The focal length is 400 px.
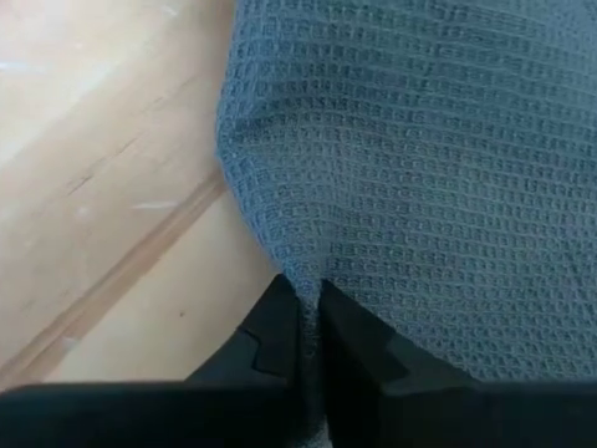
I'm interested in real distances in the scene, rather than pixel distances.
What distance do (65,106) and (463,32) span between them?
115 mm

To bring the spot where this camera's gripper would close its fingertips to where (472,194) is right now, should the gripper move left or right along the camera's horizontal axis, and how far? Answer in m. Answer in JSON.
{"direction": "right", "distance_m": 0.050}

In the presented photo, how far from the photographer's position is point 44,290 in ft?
0.312

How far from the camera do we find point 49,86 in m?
0.099

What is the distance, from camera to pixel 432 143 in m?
0.124

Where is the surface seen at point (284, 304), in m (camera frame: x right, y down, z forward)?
(-0.003, 0.017, 0.088)

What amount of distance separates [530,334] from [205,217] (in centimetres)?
10.1

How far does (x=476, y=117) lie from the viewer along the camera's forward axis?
12.7 centimetres

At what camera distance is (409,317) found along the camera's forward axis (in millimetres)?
117

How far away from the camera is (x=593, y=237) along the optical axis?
136 mm

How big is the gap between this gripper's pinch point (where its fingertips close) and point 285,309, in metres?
0.025

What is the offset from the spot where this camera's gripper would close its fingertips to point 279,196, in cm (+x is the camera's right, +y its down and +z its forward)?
(-0.7, -2.6, -0.3)

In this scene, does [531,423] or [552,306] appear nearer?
[531,423]

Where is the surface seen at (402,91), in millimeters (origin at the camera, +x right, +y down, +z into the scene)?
(30, -39, 121)

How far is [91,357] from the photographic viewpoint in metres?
0.097

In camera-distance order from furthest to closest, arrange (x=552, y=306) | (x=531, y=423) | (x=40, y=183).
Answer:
1. (x=552, y=306)
2. (x=40, y=183)
3. (x=531, y=423)

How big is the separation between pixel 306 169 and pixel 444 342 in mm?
63

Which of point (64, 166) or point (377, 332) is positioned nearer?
point (377, 332)

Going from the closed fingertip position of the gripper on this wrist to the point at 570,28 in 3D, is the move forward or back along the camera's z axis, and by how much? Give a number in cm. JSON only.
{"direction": "forward", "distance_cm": 2.6}

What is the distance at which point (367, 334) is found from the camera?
75mm

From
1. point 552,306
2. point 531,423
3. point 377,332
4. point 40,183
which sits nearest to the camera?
point 531,423

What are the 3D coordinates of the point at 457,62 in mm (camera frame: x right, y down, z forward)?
(47, -48, 124)

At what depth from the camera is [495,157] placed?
0.129 metres

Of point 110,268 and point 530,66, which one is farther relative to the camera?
point 530,66

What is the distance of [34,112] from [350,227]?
0.291ft

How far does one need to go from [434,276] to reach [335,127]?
0.052 metres

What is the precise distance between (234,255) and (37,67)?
71mm
